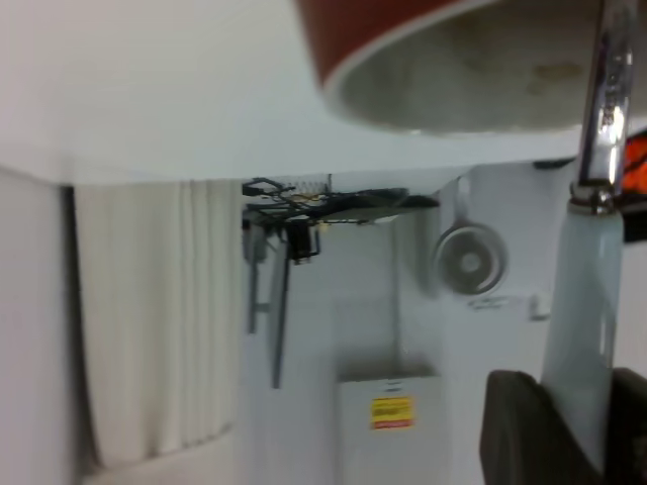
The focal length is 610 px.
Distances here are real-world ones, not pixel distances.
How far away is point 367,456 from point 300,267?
33.9cm

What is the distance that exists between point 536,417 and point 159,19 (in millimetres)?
167

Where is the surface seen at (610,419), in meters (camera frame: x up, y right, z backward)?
(-0.033, 0.055, -0.118)

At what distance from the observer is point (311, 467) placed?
1.046 metres

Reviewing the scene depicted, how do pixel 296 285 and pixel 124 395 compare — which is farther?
pixel 296 285

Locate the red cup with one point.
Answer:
[405, 39]

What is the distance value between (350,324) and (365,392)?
0.385 feet

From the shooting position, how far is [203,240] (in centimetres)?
54.2

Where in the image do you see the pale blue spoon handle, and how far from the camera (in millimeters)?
(582, 304), 118 millimeters

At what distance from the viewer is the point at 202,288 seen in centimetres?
54.4

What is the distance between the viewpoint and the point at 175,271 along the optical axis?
1.722 feet

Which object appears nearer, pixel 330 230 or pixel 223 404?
pixel 223 404

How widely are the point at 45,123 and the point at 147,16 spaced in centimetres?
14.1

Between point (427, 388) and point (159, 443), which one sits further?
point (427, 388)

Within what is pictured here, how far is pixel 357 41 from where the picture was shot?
6.8cm

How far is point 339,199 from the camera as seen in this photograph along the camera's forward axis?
2.742 ft

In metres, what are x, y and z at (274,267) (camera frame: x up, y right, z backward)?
(-0.028, -0.063, -0.888)

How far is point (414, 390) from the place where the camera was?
104.2 centimetres

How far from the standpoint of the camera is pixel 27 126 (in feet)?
1.040
